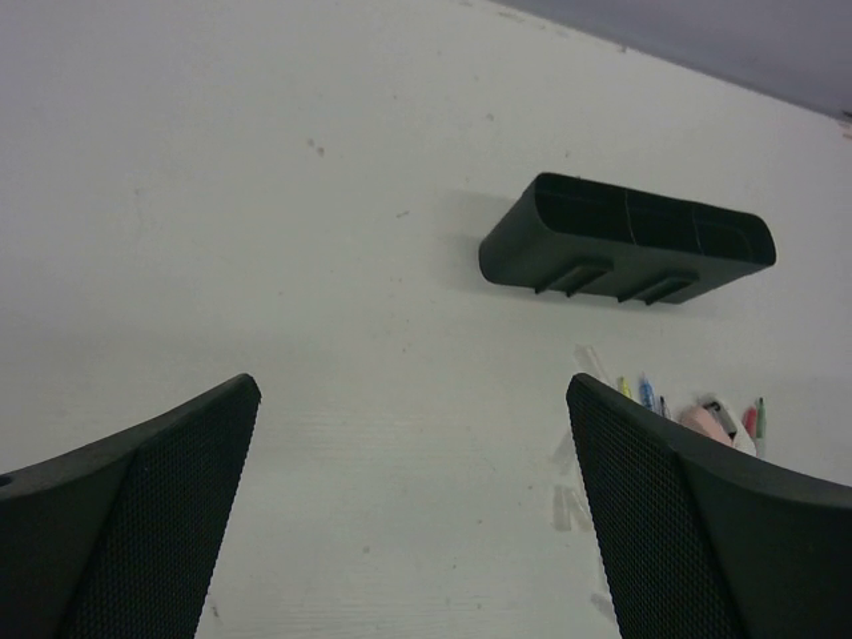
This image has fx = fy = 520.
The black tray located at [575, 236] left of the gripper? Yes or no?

No

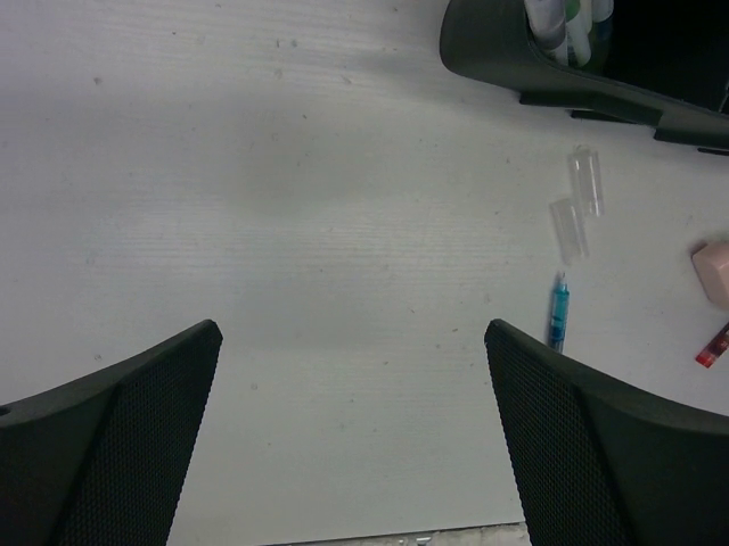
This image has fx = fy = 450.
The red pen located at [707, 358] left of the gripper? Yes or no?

No

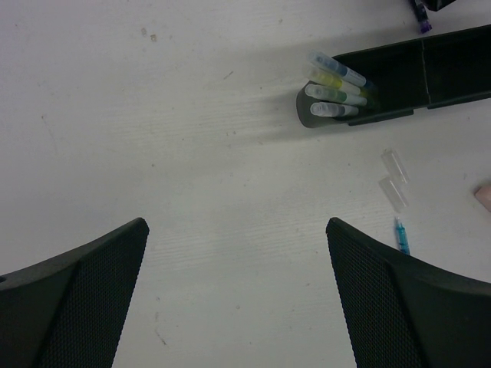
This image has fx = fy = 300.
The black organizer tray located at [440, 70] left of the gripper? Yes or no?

No

